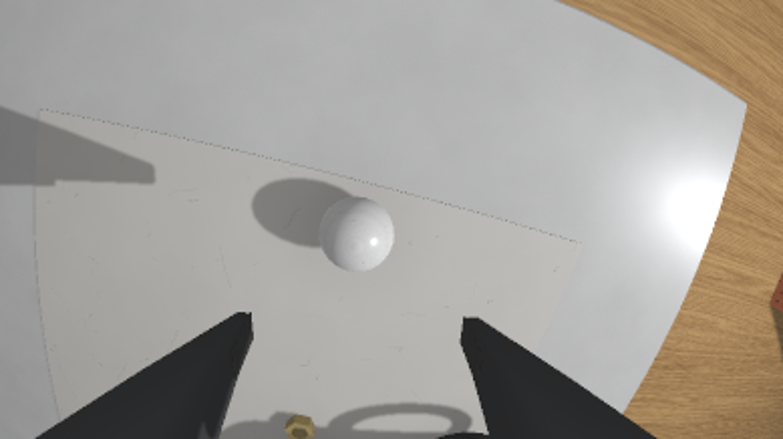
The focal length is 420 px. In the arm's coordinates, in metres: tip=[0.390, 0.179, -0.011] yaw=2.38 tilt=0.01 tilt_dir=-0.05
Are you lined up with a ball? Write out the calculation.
Ball: pixel (357, 234)
Where the gripper would land: (360, 249)
Gap right in the image: about -0.002 m
Gap up in the image: about 0.008 m
Image right, in the arm's axes = (cos(yaw), sin(yaw)) = (cos(2.38), sin(2.38)) = (-0.724, 0.690)
Image up, in the arm's axes = (-sin(yaw), cos(yaw)) = (-0.690, -0.724)
Move = gap right * image right + gap up * image up = -0.002 * (-0.724, 0.690) + 0.008 * (-0.690, -0.724) = (-0.004, -0.007) m
Target = tip + move = (0.390, 0.179) + (-0.004, -0.007) = (0.386, 0.172) m
Length of the move = sqrt((-0.004)^2 + (-0.007)^2) = 0.008 m
Lined up (within 0.02 m)? 0.008 < 0.02, so yes
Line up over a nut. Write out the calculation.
Nut: pixel (300, 431)
Where the gripper would land: (360, 249)
Gap right in the image: about -0.043 m
Gap up in the image: about -0.162 m
Image right, in the arm's axes = (cos(yaw), sin(yaw)) = (cos(2.38), sin(2.38)) = (-0.724, 0.690)
Image up, in the arm's axes = (-sin(yaw), cos(yaw)) = (-0.690, -0.724)
Move = gap right * image right + gap up * image up = -0.043 * (-0.724, 0.690) + (-0.162) * (-0.690, -0.724) = (0.143, 0.088) m
Target = tip + move = (0.390, 0.179) + (0.143, 0.088) = (0.533, 0.267) m
Length of the move = sqrt(0.143^2 + 0.088^2) = 0.168 m
Lined up already (within 0.02 m)? 0.168 >= 0.02, so no
